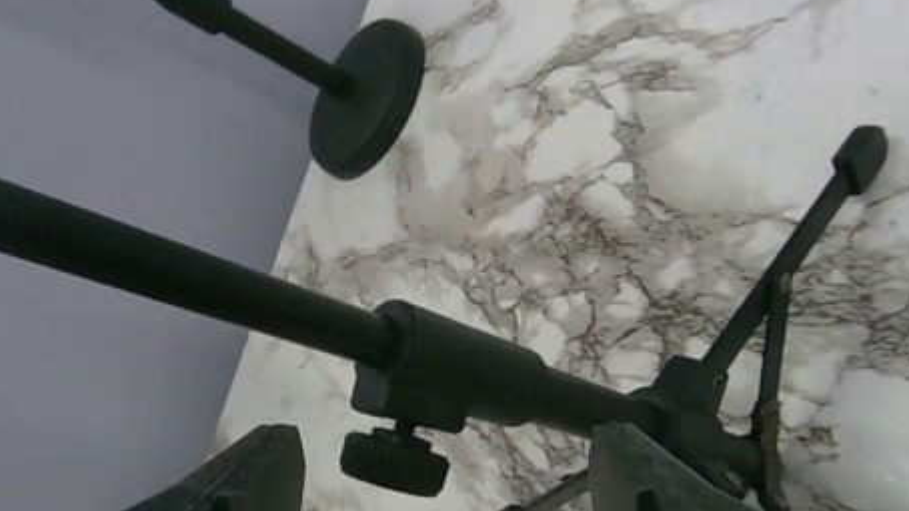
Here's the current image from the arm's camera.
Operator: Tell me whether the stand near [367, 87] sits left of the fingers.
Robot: yes
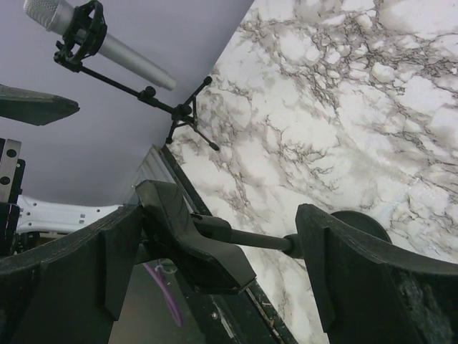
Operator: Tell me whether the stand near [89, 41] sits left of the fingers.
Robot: yes
